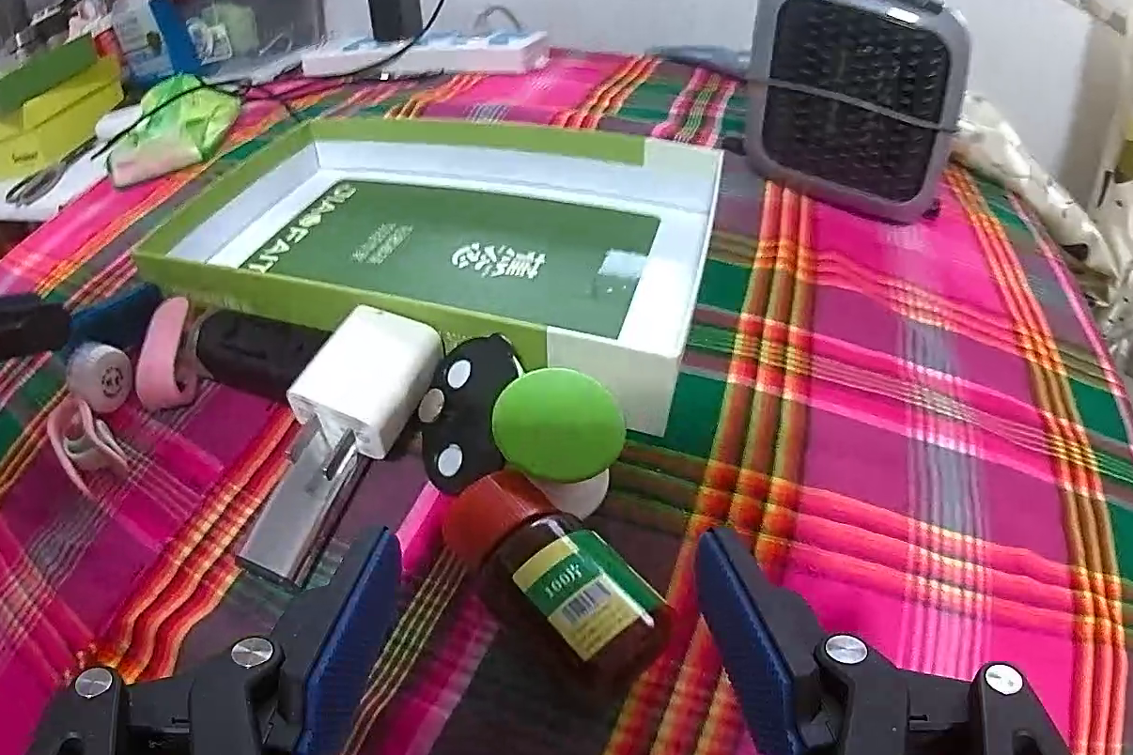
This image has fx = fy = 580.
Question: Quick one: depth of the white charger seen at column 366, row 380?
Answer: 159 mm

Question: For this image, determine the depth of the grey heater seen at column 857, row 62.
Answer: 221 mm

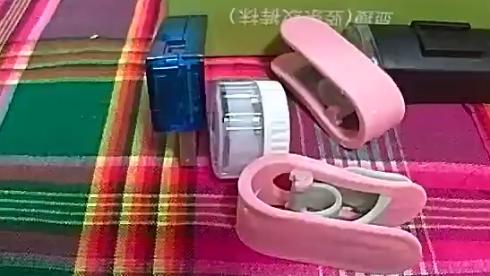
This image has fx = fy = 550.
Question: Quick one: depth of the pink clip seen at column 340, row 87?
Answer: 157 mm

